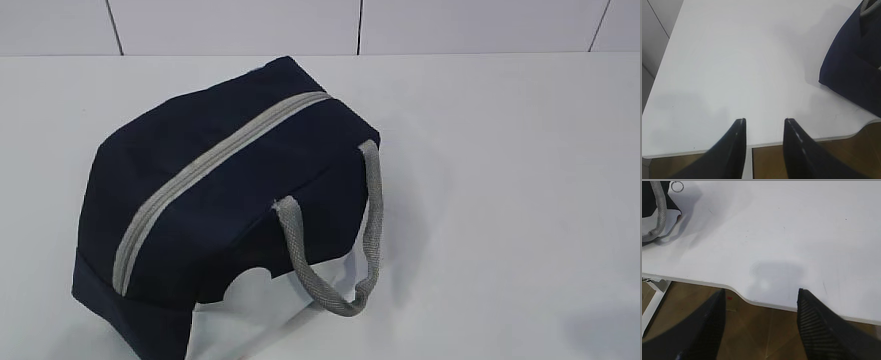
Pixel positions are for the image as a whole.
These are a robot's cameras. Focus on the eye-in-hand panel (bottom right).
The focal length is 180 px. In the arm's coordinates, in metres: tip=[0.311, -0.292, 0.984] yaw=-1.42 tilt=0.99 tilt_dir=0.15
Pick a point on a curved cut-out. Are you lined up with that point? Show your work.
Curved cut-out: pixel (746, 298)
Going straight down, the gripper lands at: (758, 348)
Offset right in the picture ≈ -0.024 m
Offset up in the picture ≈ 0.085 m
Picture right, in the arm's axes = (cos(yaw), sin(yaw)) = (cos(-1.42), sin(-1.42)) = (0.150, -0.989)
Picture up, in the arm's axes = (-sin(yaw), cos(yaw)) = (0.989, 0.150)
Move = offset right × picture right + offset up × picture up = -0.024 × (0.150, -0.989) + 0.085 × (0.989, 0.150) = (0.080, 0.036) m
New position = tip + move = (0.311, -0.292) + (0.080, 0.036) = (0.391, -0.256) m
Length of the move = √(0.080² + 0.036²) = 0.088 m
Lined up (within 0.02 m)? 0.088 ≥ 0.02, so no
